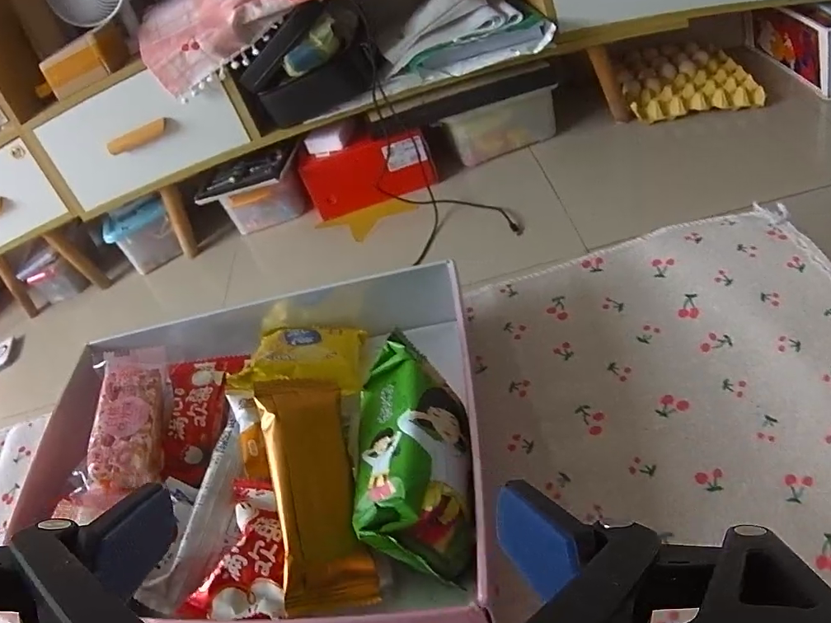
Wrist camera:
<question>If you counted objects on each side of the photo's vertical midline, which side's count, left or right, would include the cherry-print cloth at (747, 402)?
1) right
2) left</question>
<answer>1)</answer>
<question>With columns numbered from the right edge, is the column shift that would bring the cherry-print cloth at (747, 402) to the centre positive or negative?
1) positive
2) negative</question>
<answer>1)</answer>
